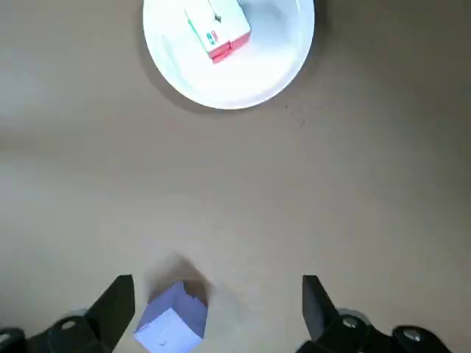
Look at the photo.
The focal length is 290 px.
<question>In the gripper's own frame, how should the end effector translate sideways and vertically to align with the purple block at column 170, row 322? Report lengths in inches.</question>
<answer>left 2.6 inches, down 5.0 inches</answer>
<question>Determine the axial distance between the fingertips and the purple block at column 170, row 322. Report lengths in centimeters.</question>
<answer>approx. 15.0 centimeters</answer>
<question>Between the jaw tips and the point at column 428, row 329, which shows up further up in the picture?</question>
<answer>the jaw tips</answer>
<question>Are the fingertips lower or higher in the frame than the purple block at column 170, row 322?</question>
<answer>higher</answer>
